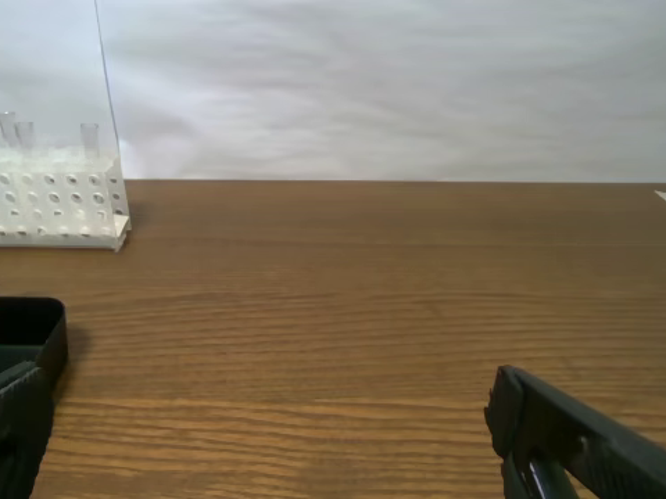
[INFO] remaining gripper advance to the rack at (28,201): 35cm
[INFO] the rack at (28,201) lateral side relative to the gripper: left
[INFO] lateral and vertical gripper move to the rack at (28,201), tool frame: 25cm to the left and 10cm down
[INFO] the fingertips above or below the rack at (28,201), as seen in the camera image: below
